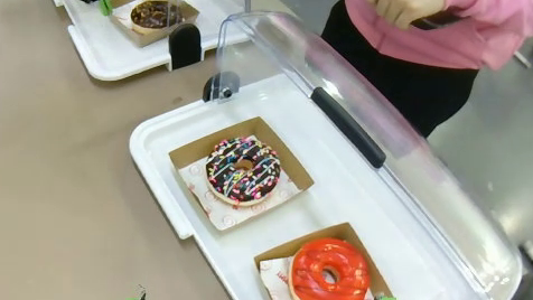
Vertical direction of the red donut at (324, 259) from the cardboard box at (128, 0) in the frame: down
The way the cardboard box at (128, 0) must go, vertically in the frame, to land at the sprinkled donut at (242, 163) is down.
Carrying the sprinkled donut at (242, 163) to the red donut at (324, 259) means a horizontal move to the right in the frame.
If the robot picked up the cardboard box at (128, 0), it would carry it to the red donut at (324, 259) by moving it to the right in the frame.
Pushing the red donut at (324, 259) to the cardboard box at (128, 0) moves it, in depth from the camera, farther
